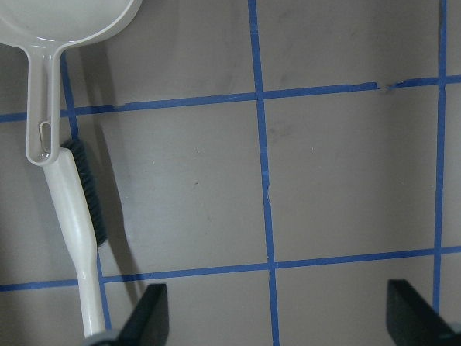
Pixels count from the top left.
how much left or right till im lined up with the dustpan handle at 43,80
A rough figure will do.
Left 24 cm.
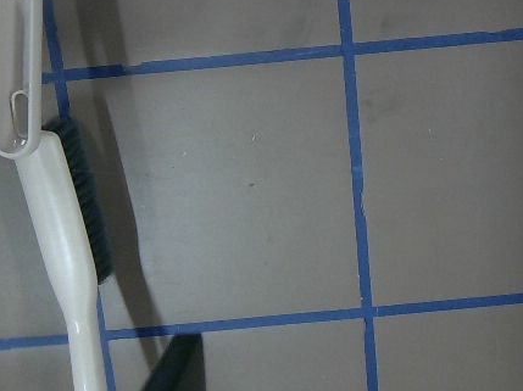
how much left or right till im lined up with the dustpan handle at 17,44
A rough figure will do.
Left 24 cm.
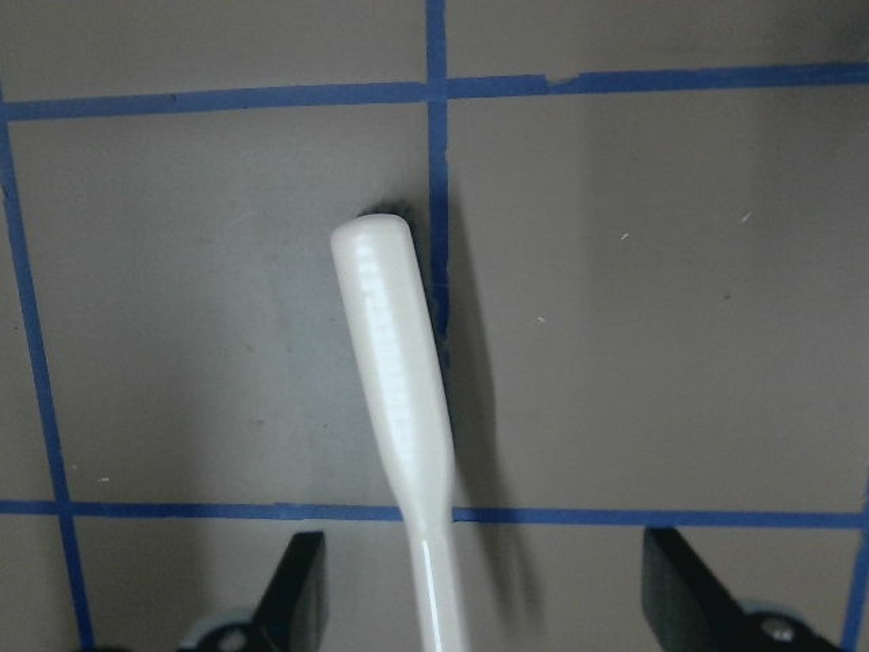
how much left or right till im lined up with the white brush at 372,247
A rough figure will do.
Left 4 cm.
